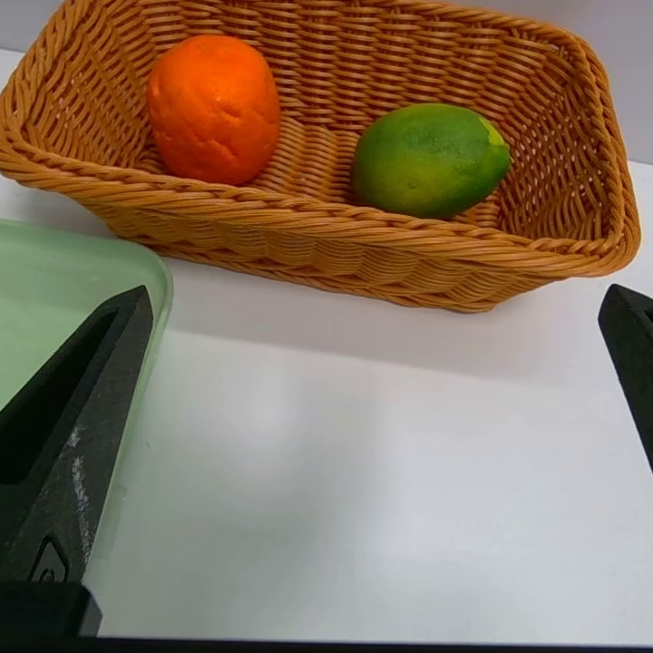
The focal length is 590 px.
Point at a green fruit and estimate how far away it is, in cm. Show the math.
Pixel: (430, 158)
Endpoints: (357, 147), (505, 174)
Size in pixels = sqrt((505 - 357)^2 + (174 - 147)^2) = 150 px
True size ≈ 8.2 cm
Distance from the camera = focal length * true size / size in pixels = 590 * 8.2 / 150 = 32.3 cm
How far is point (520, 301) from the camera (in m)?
0.363
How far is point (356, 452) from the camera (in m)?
0.291
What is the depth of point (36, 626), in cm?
5.9
